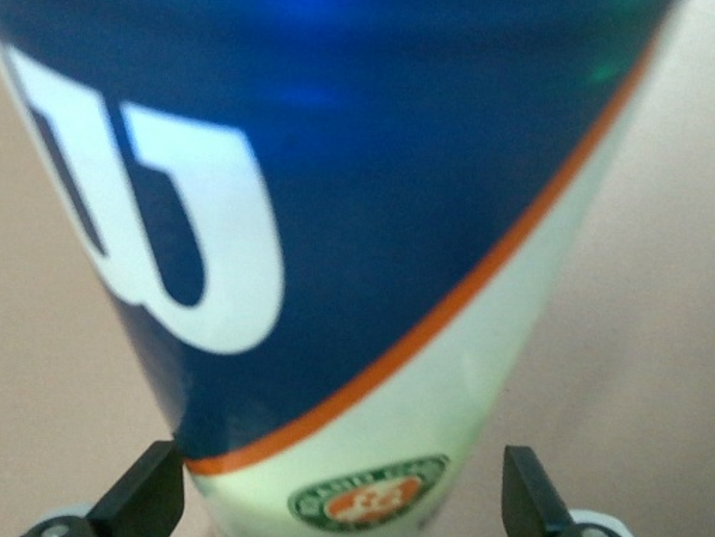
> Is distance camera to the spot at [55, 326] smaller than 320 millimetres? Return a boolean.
true
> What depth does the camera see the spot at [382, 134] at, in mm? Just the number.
83
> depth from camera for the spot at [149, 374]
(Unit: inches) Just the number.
4.9
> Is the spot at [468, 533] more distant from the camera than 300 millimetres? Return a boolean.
false
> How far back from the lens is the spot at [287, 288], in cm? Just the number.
9.0
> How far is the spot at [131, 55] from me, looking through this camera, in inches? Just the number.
3.1
